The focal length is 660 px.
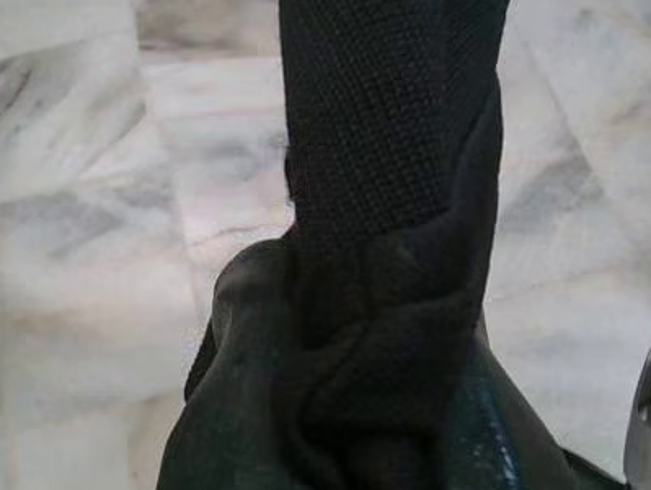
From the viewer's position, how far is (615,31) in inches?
43.22

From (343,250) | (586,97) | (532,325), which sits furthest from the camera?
(586,97)

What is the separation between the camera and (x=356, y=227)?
0.062 meters

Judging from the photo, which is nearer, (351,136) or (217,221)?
(351,136)

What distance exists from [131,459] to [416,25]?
0.803 metres

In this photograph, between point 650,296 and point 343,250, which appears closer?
point 343,250

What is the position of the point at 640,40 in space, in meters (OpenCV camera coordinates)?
(0.511, -0.333, 1.087)

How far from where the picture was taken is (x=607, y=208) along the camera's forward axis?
3.052 feet

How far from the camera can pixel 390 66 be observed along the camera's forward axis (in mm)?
64

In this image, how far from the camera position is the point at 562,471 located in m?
0.068

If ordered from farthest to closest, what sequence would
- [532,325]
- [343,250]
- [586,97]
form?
[586,97]
[532,325]
[343,250]

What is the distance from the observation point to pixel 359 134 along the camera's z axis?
0.064 meters

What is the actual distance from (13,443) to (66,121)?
52.1 centimetres

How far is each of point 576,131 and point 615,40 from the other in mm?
213

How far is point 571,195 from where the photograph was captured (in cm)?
94.3

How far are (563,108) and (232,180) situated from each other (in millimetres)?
519

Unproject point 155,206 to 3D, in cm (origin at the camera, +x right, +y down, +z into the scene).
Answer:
(-25.3, -5.6, 95.3)

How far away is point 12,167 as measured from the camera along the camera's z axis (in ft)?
3.275

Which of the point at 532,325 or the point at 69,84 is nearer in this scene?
the point at 532,325

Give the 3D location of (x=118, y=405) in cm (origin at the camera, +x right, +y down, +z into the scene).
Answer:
(-26.3, 20.5, 80.5)

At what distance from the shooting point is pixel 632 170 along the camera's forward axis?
37.77 inches

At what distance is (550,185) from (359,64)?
94.4cm

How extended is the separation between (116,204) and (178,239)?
11.9 cm
